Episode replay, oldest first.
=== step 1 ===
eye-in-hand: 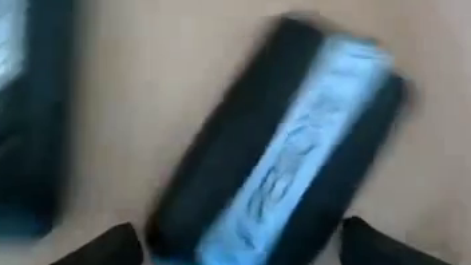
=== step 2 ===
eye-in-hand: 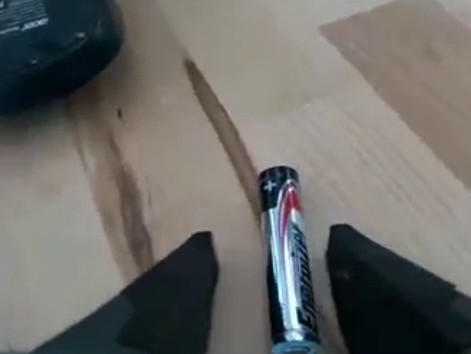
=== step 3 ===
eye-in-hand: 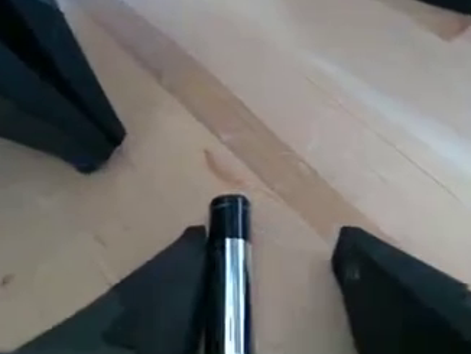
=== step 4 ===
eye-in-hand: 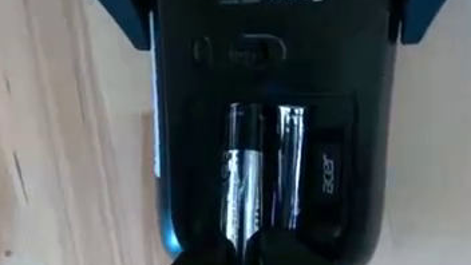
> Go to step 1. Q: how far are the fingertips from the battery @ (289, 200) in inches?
0.9 inches.
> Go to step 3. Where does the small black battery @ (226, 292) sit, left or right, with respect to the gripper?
Left.
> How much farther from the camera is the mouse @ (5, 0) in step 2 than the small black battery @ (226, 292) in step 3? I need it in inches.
1.3 inches.
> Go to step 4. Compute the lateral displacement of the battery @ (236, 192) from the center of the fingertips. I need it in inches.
Left: 0.1 inches.
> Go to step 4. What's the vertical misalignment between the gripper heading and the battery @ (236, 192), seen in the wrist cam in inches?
Up: 0.7 inches.
